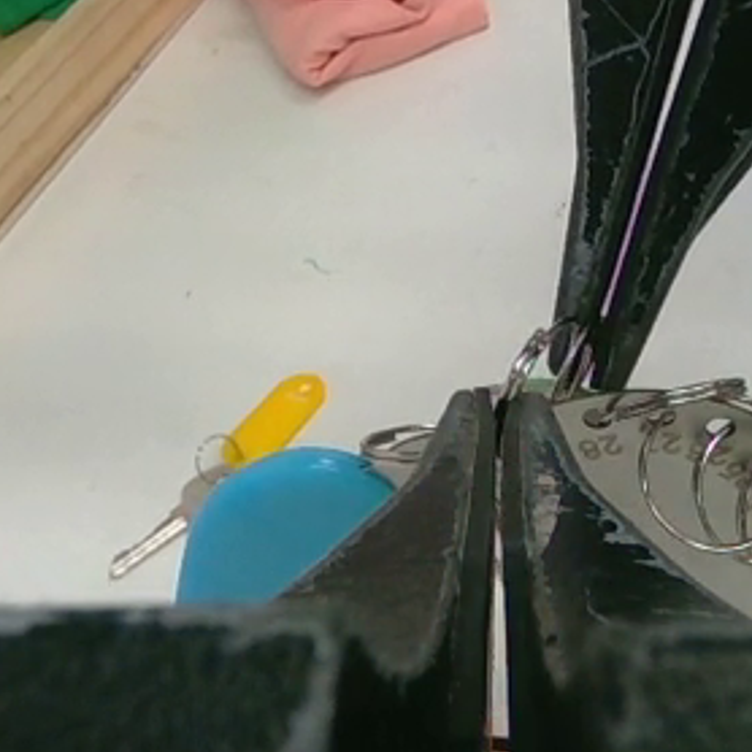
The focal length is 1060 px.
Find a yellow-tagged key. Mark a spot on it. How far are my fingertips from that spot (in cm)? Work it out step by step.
Where the fingertips would meet: at (499, 413), depth ≈ 14.9 cm
Yellow-tagged key: at (293, 401), depth ≈ 39.9 cm
Forward = object depth - fingertip depth = 39.9 - 14.9 = 25.0 cm
Right of the fingertips ≈ -8.2 cm
Down from the fingertips ≈ 2.8 cm
Total distance = √(forward² + right² + down²) = √(25.0² + (-8.2)² + 2.8²) = 26.5 cm
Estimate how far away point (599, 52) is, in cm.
13.0
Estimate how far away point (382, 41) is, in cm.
56.6
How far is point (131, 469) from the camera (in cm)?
39.0
